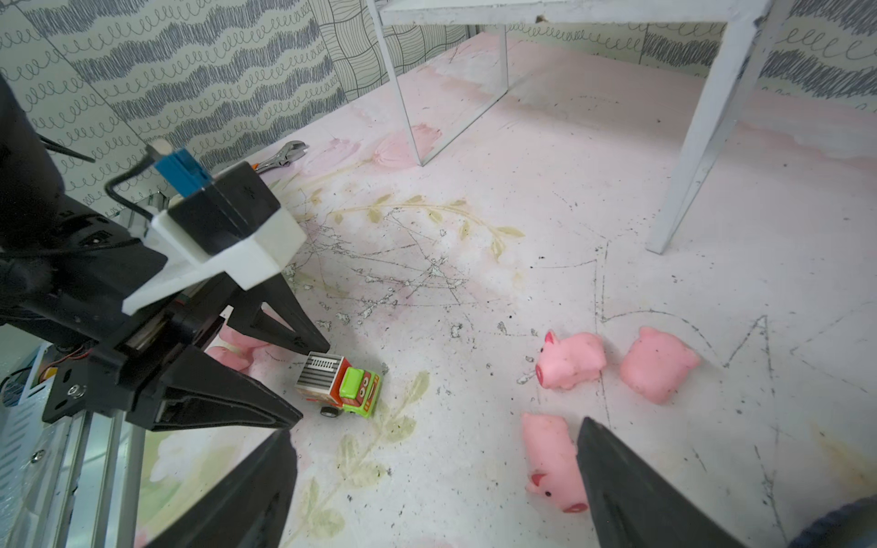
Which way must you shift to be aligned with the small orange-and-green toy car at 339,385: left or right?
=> Left.
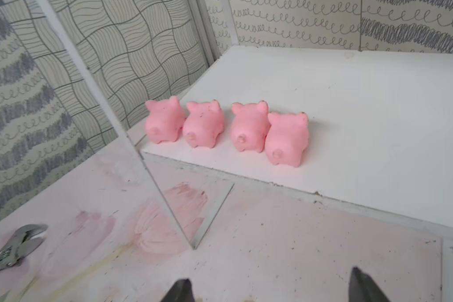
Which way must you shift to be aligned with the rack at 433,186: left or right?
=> Right.
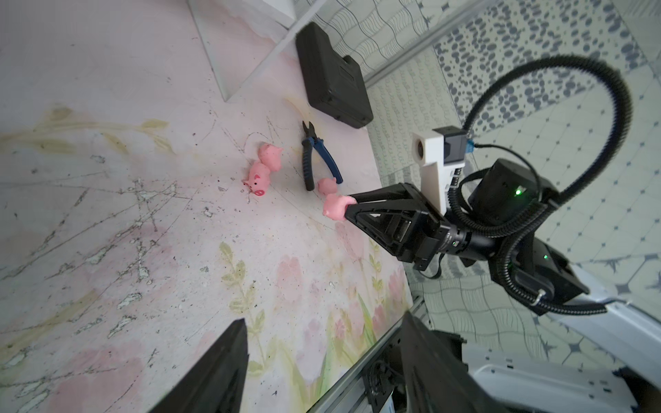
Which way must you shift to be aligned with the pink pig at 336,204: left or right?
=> Right.
